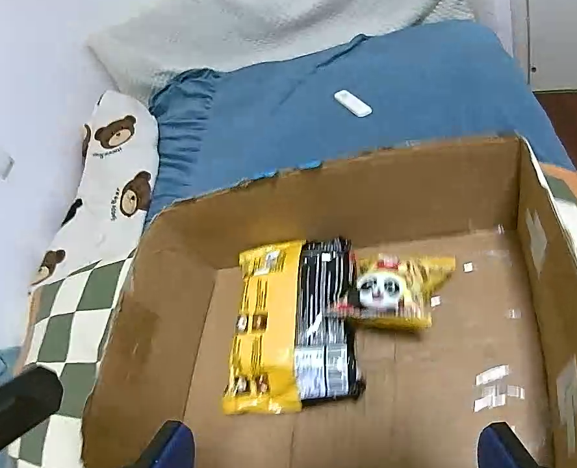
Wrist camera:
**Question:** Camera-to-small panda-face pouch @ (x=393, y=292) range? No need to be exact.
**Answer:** ~11 in

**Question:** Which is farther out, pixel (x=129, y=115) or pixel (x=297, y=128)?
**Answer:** pixel (x=129, y=115)

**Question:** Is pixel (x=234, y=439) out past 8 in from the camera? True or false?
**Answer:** true

